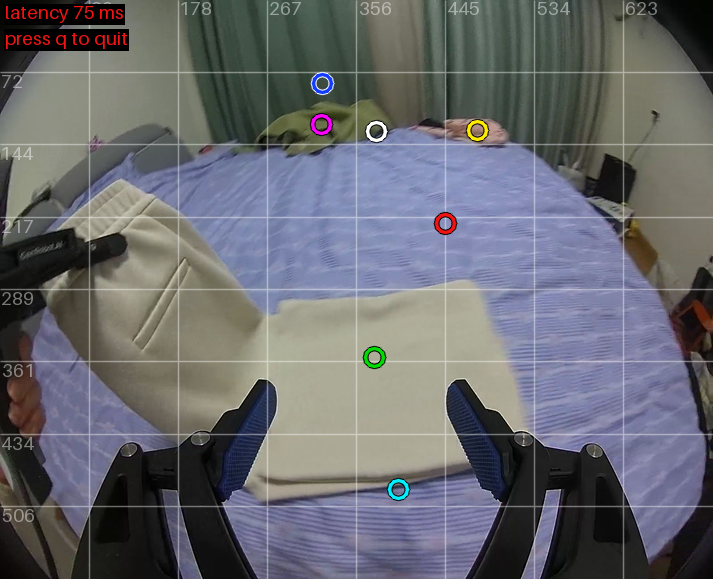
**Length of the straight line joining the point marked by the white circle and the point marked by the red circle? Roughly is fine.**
approx. 73 centimeters

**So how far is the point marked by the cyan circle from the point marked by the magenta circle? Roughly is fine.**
approx. 120 centimeters

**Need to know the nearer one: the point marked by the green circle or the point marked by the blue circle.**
the point marked by the green circle

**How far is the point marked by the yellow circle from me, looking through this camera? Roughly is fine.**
approx. 97 centimeters

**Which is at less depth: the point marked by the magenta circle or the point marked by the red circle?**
the point marked by the red circle

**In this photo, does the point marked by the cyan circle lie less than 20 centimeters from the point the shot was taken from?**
no

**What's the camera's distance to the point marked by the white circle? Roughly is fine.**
approx. 99 centimeters

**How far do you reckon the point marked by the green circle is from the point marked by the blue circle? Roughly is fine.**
approx. 205 centimeters

